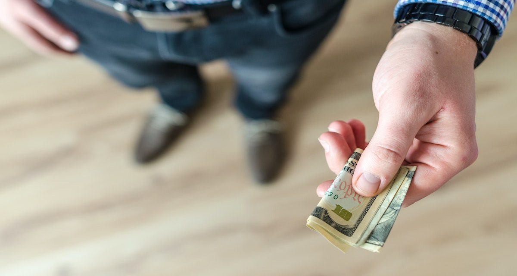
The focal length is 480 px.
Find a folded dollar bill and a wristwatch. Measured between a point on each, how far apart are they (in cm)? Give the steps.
Folded dollar bill: pixel (359, 209), depth ≈ 34.7 cm
Wristwatch: pixel (453, 20), depth ≈ 32.6 cm
Difference across the image ≈ 14.4 cm
Depth difference = 34.7 - 32.6 = 2.1 cm
Distance = √(difference across the image² + depth difference²) = √(14.4² + 2.1²) = 14.6 cm
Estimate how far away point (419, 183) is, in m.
0.339
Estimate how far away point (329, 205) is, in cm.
33.8
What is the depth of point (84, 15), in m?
0.483
